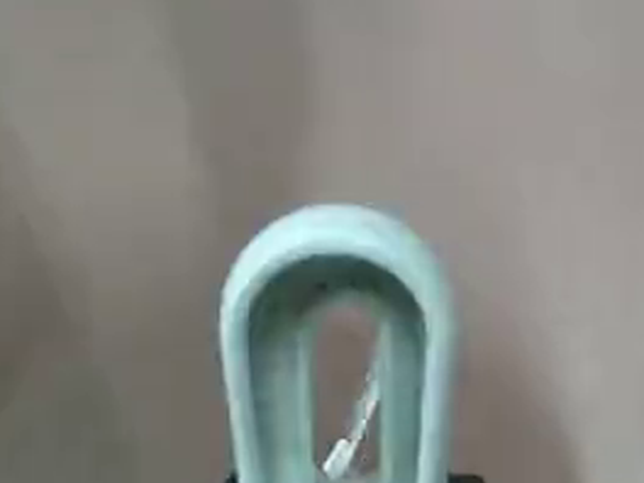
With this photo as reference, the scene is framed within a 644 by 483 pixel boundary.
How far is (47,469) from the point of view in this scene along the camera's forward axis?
14.02 inches

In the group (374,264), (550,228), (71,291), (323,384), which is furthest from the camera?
(71,291)

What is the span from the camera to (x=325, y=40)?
0.316m

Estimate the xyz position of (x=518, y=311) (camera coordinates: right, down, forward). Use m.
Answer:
(0.068, 0.024, 0.325)

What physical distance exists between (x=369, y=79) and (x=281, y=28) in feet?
0.111

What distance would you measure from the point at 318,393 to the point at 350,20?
0.122 m

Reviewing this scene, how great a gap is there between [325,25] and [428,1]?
3.5cm

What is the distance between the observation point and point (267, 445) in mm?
141

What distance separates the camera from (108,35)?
324mm

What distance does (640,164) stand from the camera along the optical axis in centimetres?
31.1

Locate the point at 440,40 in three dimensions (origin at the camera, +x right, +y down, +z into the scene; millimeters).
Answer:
(40, -67, 311)

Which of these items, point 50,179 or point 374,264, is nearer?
point 374,264

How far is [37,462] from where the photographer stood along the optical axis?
14.01 inches

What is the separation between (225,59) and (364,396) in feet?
0.399

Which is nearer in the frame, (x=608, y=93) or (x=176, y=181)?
(x=608, y=93)

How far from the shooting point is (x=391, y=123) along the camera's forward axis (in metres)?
0.318

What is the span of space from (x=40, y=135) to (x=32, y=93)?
1.4 centimetres

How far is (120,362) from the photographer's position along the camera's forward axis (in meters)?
0.345

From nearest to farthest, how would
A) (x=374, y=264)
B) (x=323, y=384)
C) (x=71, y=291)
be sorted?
(x=374, y=264) → (x=323, y=384) → (x=71, y=291)

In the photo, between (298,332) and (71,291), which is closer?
(298,332)

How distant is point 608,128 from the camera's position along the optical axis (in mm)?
310

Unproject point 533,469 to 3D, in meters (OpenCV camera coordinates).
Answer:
(0.076, 0.081, 0.335)

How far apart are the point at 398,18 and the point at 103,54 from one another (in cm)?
10.0
